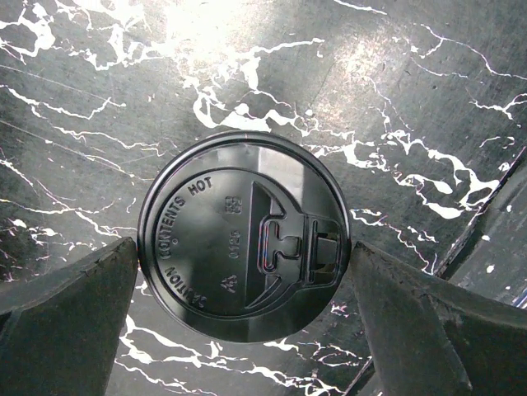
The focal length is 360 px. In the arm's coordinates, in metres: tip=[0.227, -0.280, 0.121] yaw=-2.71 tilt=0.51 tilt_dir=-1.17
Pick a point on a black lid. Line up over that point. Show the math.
Black lid: pixel (244, 243)
Spot straight below the gripper: (243, 243)
Error right in the picture ≈ 0.000 m
Error up in the picture ≈ 0.005 m
Picture right, in the arm's axes = (cos(yaw), sin(yaw)) = (cos(-2.71), sin(-2.71)) = (-0.908, -0.418)
Picture up, in the arm's axes = (-sin(yaw), cos(yaw)) = (0.418, -0.908)
Move = error right × picture right + error up × picture up = 0.000 × (-0.908, -0.418) + 0.005 × (0.418, -0.908) = (0.002, -0.005) m
Goal = tip + move = (0.227, -0.280) + (0.002, -0.005) = (0.229, -0.285) m
Length of the move = √(0.002² + (-0.005)²) = 0.005 m
Lined up before moving (within 0.02 m)? 0.005 < 0.02, so yes
